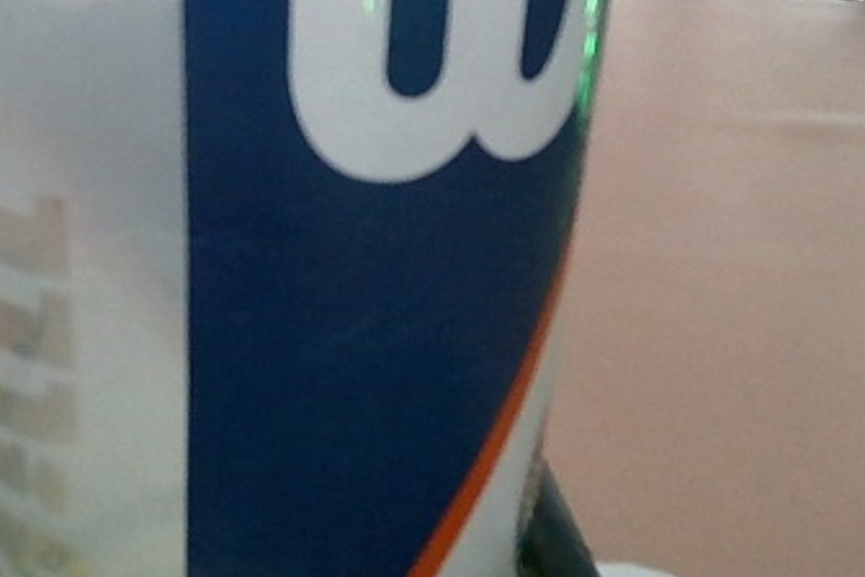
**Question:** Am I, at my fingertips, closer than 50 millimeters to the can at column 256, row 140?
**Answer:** No

